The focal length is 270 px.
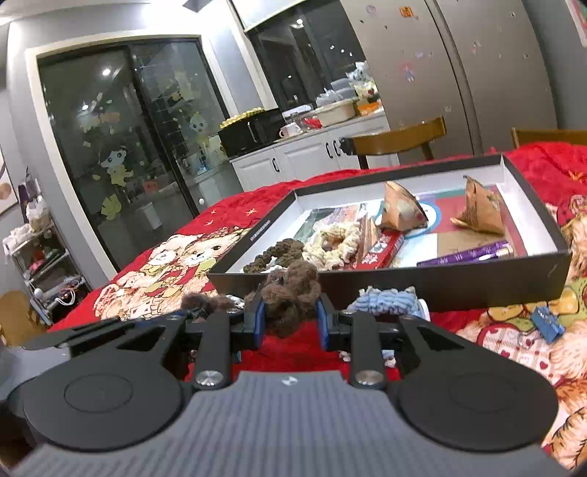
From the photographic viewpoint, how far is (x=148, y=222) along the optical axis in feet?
5.672

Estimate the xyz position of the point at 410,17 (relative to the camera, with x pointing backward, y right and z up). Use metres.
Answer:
(-0.873, 0.553, 0.992)

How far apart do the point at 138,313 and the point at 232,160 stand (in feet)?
6.736

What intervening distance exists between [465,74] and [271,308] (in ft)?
4.443

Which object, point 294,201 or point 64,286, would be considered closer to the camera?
point 294,201

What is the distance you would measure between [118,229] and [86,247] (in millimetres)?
289

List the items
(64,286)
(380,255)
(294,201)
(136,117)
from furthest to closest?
(136,117), (64,286), (294,201), (380,255)

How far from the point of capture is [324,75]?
1.970 meters

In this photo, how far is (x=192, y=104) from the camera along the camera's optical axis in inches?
82.38

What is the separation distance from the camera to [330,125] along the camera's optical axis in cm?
177.1

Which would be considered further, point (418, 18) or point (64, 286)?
point (64, 286)

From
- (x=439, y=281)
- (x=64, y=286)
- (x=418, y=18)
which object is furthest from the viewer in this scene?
(x=64, y=286)

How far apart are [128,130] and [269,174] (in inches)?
44.96

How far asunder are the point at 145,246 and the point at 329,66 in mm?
1957

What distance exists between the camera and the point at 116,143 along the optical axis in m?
1.511

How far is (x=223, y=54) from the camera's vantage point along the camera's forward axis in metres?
2.143

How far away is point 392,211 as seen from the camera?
0.256 m

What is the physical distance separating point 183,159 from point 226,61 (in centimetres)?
107.8

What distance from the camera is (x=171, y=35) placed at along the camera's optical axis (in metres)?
1.765

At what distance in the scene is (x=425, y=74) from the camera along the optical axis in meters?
1.000

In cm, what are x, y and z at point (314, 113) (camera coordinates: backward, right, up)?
(-202.1, 18.8, 94.1)

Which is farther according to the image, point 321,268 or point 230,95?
point 230,95

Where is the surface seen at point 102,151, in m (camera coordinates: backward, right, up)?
(-1.422, -1.225, 0.532)
